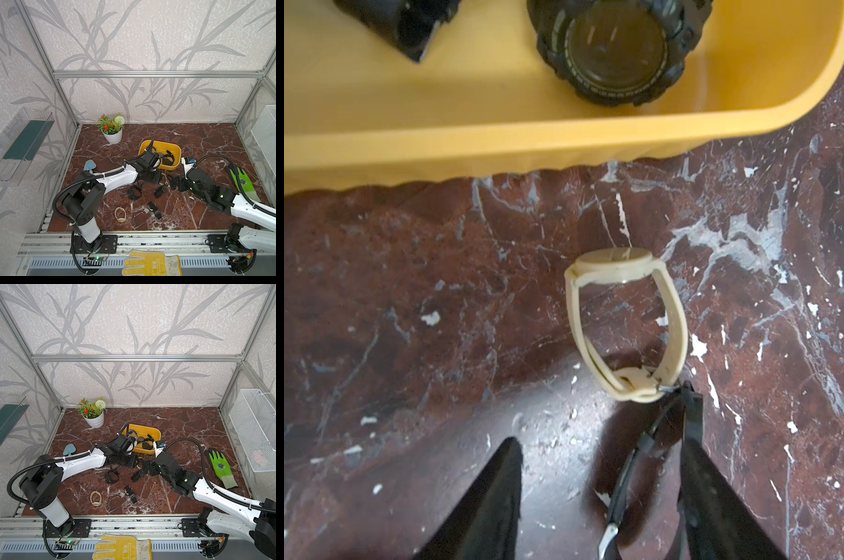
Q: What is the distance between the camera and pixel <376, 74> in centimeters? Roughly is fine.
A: 13 cm
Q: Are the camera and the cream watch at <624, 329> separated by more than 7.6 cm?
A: yes
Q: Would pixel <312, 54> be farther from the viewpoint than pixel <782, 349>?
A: no
